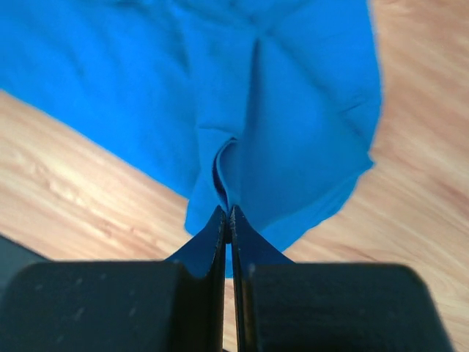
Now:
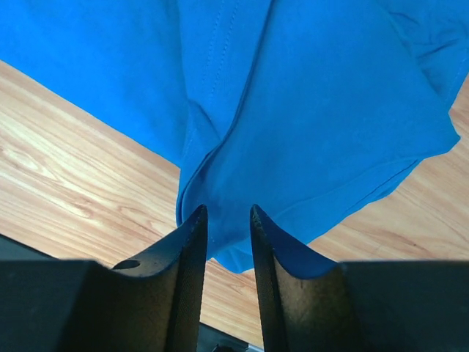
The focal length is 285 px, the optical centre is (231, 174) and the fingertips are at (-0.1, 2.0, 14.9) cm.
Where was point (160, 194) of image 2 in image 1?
[163, 218]
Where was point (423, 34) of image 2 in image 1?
[343, 98]
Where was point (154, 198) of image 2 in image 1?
[159, 221]
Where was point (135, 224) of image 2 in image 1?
[143, 242]
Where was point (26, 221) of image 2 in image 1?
[60, 241]
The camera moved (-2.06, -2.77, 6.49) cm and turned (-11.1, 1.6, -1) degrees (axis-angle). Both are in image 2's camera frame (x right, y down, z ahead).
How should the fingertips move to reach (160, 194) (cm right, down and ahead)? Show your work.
In image 1: (163, 218)
Lens distortion: small
With the camera's turn undone = (163, 218) rotated by (11.1, -1.6, 1) degrees = (155, 161)
Disparity in y = 161 − 194 = -33 px
Pixels from centre = 161 − 174 = -13 px
Depth = (focal length × move down − pixels from centre × move ahead) / disparity = (285 × (-2.77) − (-13) × 6.49) / (-33) = (-789.45 − (-84.37)) / (-33) = -705.08 / (-33) = 21.4 cm
Right of the camera = (x − centre x) × depth / focal length = (160 − 231) × 21.4 / 285 = -5.3 cm
Down from the camera = (y − centre y) × depth / focal length = (194 − 174) × 21.4 / 285 = 1.5 cm
Offset = (right, down, depth) − fingertips = (-5.3, 1.5, 21.4) − (-0.1, 2.0, 14.9) = (-5.2, -0.5, 6.5) cm
Would closing now pinch that exact spot? no
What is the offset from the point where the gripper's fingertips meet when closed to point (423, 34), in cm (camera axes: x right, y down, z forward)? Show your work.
In image 1: (343, 98)
Lens distortion: small
With the camera's turn undone = (343, 98) rotated by (11.1, -1.6, 1) degrees = (344, 38)
Disparity in x = 344 − 423 = -79 px
Pixels from centre = 344 − 231 = 113 px
Depth = (focal length × move right − pixels from centre × move ahead) / disparity = (285 × (-2.06) − 113 × 6.49) / (-79) = (-587.1 − 733.37) / (-79) = -1320.47 / (-79) = 16.7 cm
Right of the camera ≈ 11.4 cm
Down from the camera ≈ -8.4 cm
Offset = (right, down, depth) − fingertips = (11.4, -8.4, 16.7) − (-0.1, 2.0, 14.9) = (11.5, -10.4, 1.8) cm
Would closing now pinch that exact spot? no
